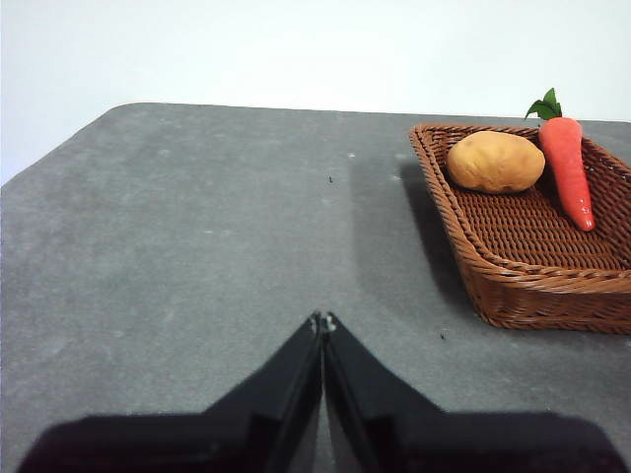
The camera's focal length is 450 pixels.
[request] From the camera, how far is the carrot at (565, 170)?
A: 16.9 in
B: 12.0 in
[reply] A: 16.9 in
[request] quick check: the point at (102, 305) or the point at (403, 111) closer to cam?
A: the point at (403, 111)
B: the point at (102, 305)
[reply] B: the point at (102, 305)
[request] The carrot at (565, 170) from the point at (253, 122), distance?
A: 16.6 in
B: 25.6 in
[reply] A: 16.6 in
